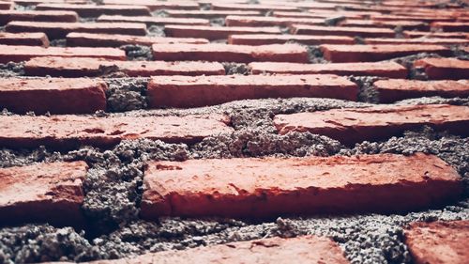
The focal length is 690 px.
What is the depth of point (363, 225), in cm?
44.2
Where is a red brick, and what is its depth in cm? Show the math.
Position in the image: (295, 185)
Edges: (143, 191), (459, 179)
Apparent span = sqrt((459 - 143)**2 + (191 - 179)**2) = 316 px
Real span ~ 21.0 cm
Depth = focal length * real span / apparent span = 690 * 21.0 / 316 = 45.9 cm
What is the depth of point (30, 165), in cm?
45.6
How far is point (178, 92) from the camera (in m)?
0.547
